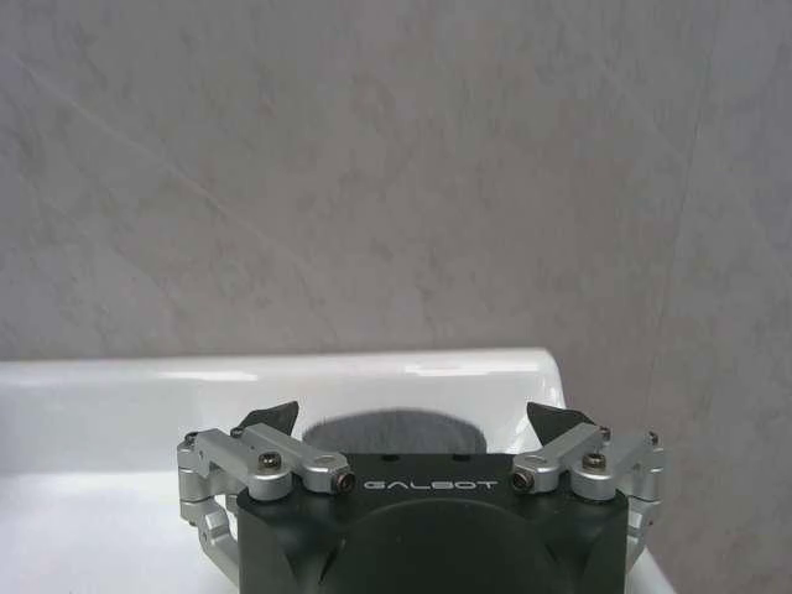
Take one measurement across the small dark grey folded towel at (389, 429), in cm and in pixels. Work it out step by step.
Physical size ~ 10.2 cm
Opposite edges: (307, 429), (480, 431)
Size in pixels = sqrt((480 - 307)**2 + (431 - 429)**2) = 173 px
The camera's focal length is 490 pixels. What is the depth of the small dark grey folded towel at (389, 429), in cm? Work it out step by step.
Depth = focal length * physical size / size in pixels = 490 * 10.2 / 173 = 28.9 cm
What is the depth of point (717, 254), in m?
0.297
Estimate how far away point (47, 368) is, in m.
0.294
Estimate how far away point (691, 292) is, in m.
0.304
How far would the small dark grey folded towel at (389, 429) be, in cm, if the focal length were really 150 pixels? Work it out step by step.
Depth = focal length * physical size / size in pixels = 150 * 10.2 / 173 = 8.8 cm
